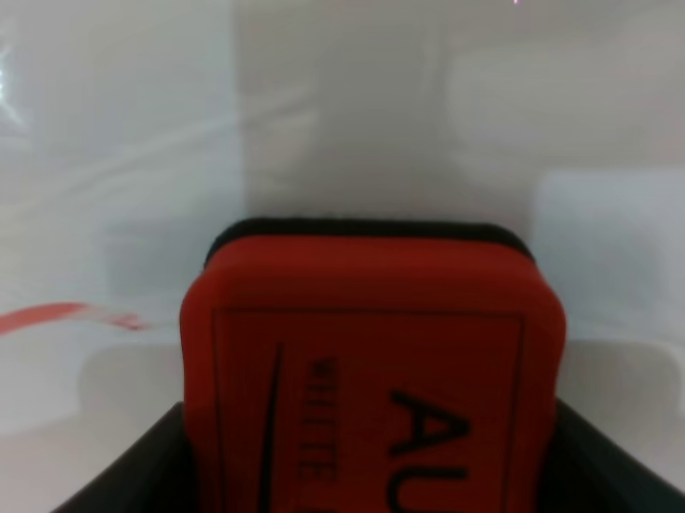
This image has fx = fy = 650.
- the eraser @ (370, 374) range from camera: 93 mm
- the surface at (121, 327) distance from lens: 110 mm
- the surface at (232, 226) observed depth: 103 mm
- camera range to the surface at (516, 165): 99 mm
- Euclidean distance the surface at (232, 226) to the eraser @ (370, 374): 32 mm
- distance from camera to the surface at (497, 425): 95 mm
